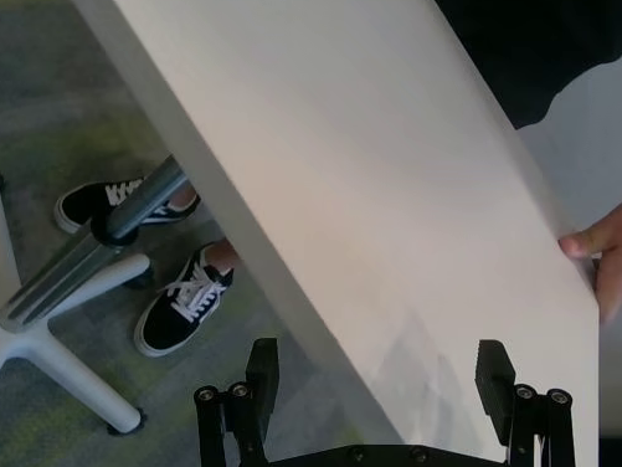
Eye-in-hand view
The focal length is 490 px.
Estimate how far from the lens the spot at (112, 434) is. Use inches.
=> 34.0 inches
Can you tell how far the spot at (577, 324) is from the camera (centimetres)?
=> 35.6 centimetres
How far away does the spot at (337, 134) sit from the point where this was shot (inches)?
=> 8.6 inches
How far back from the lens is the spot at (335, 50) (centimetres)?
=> 25.4 centimetres
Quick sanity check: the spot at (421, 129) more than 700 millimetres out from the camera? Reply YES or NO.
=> NO
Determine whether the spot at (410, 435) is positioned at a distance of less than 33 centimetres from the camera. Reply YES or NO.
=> YES
